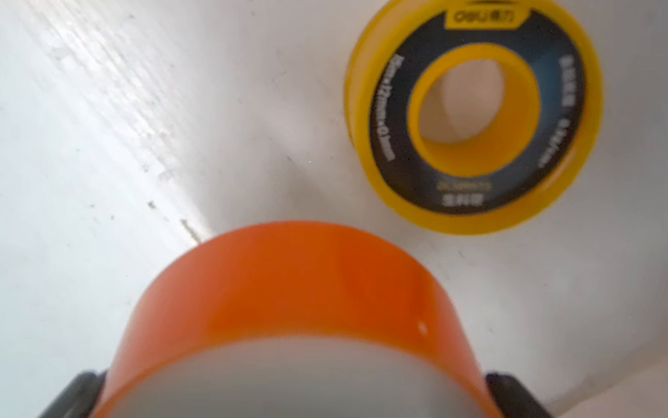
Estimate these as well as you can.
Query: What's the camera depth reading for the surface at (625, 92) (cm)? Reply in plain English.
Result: About 13.3 cm.
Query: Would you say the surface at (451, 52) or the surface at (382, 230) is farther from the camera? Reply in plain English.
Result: My answer is the surface at (382, 230).
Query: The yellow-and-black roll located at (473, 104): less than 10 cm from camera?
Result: No
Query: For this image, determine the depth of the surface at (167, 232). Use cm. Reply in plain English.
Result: Looks like 13.9 cm.
